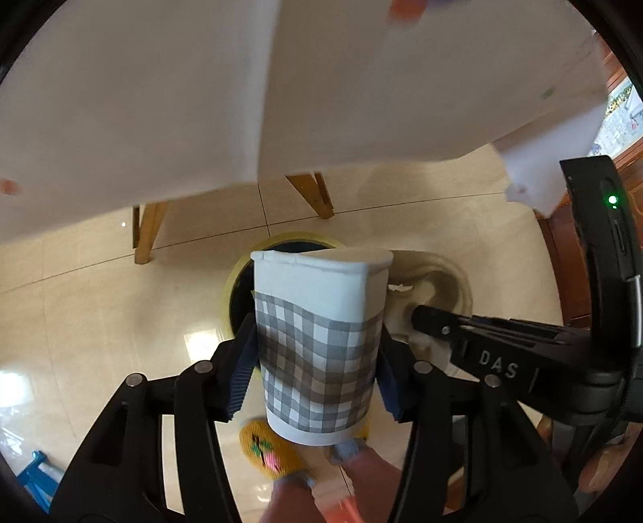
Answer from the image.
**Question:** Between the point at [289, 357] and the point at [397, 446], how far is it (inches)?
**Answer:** 30 inches

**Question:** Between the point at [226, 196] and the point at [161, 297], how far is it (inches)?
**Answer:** 14 inches

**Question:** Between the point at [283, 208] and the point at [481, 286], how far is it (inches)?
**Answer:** 32 inches

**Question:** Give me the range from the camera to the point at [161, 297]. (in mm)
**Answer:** 575 millimetres

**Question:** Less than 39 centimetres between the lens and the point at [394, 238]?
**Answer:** Nope

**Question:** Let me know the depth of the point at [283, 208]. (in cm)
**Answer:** 73 centimetres

